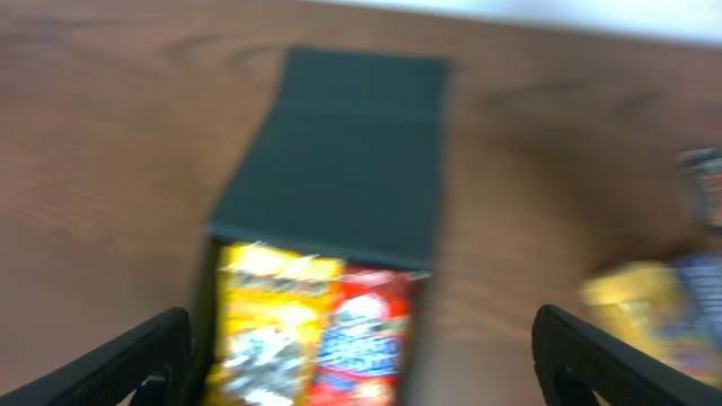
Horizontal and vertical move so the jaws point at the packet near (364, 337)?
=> right 0.5cm, down 13.8cm
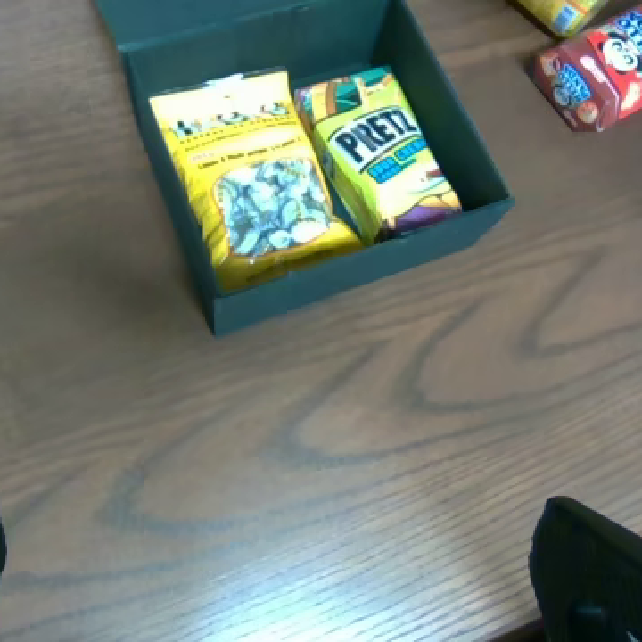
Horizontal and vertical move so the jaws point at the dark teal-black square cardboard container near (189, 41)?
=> left 4.9cm, up 7.1cm
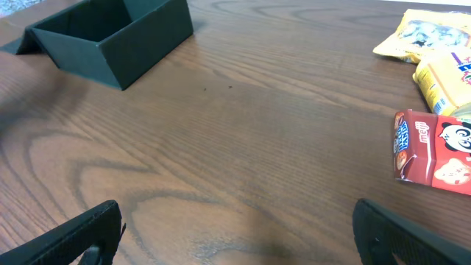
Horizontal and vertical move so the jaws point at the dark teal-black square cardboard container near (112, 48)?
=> left 17.5cm, up 3.8cm
